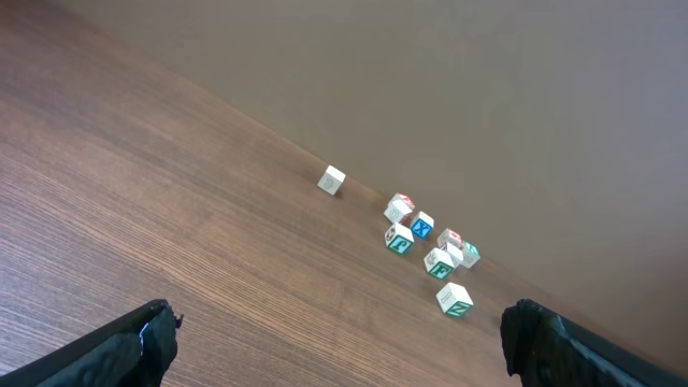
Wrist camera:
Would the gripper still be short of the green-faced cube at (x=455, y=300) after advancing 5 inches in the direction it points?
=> yes
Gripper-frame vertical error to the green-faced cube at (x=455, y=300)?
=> 9.8 inches down
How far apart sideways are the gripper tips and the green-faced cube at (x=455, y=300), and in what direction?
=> 5.6 inches right
